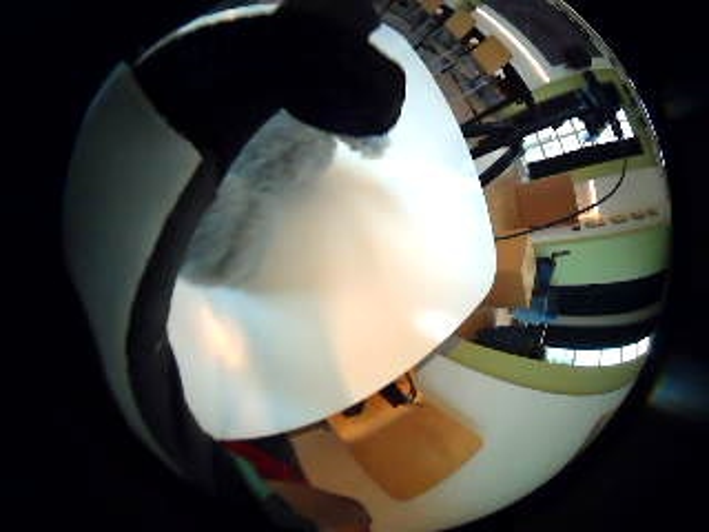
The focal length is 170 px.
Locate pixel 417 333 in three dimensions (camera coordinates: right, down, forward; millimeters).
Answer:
(66, 89, 175)

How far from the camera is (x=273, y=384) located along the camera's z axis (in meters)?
0.110

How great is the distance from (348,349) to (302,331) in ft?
0.152

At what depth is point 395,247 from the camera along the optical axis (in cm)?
16.2

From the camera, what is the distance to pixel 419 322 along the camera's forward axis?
17.7cm

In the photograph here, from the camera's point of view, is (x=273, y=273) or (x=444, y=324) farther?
(x=444, y=324)

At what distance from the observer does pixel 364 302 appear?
147 millimetres

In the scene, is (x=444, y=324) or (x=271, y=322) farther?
(x=444, y=324)

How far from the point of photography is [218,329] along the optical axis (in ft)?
0.310

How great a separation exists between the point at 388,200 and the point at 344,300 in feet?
0.340

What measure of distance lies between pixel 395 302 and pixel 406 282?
24 mm

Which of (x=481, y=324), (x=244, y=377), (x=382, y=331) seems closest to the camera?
(x=244, y=377)

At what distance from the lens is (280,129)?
0.108m

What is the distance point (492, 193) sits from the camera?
116.4cm

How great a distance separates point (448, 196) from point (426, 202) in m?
0.053

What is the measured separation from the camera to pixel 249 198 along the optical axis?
0.103 meters

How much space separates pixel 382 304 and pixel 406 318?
3.7 centimetres

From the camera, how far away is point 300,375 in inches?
4.73

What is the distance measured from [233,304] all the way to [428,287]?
0.623 ft

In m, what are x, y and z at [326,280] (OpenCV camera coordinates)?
(-0.027, 0.020, 0.132)

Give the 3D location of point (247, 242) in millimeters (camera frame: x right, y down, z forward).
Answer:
(-79, -9, 103)

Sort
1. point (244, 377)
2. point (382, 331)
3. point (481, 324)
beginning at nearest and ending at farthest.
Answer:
point (244, 377) < point (382, 331) < point (481, 324)

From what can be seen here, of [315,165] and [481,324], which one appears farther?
[481,324]
